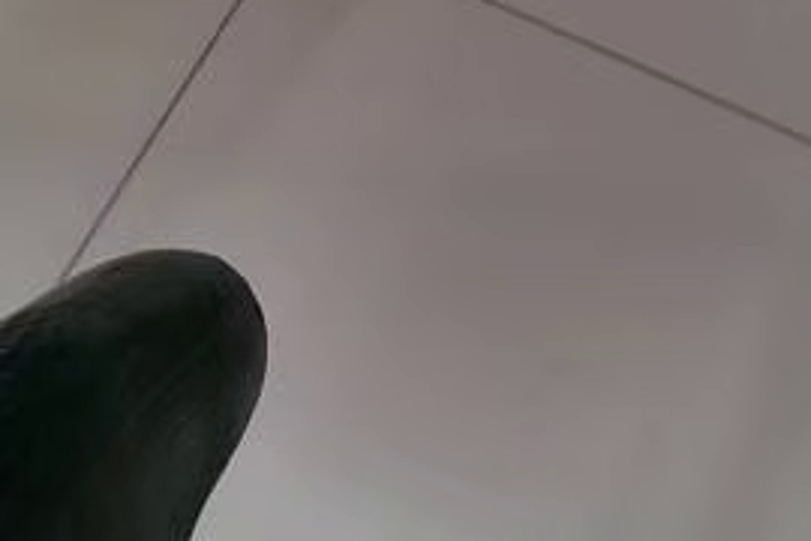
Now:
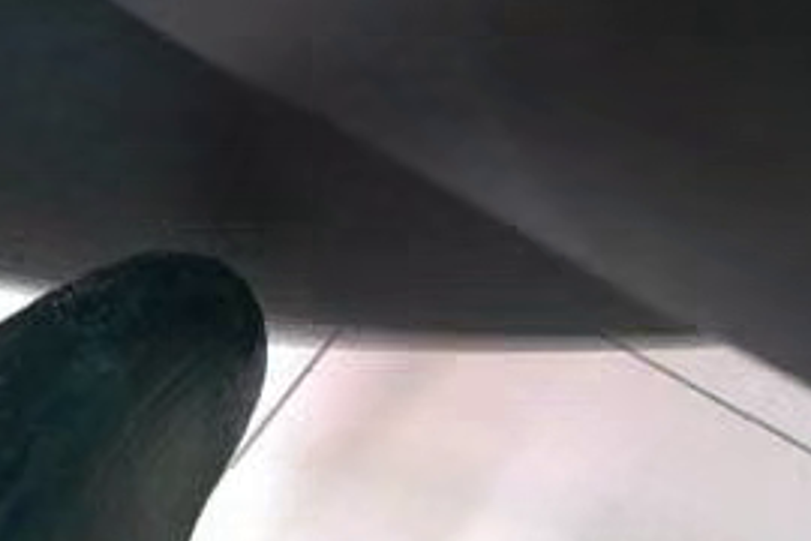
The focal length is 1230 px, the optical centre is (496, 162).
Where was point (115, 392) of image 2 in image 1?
on the gripper
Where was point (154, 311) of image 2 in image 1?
on the gripper
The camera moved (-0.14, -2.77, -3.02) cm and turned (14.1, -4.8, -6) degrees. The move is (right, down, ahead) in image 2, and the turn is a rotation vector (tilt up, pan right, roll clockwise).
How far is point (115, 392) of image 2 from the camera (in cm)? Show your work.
In image 1: it moves with the camera, so can't triangulate
Depth by eye ≈ 7.5 cm
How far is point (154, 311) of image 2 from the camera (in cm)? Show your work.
In image 1: it moves with the camera, so can't triangulate
Depth by eye ≈ 8.3 cm
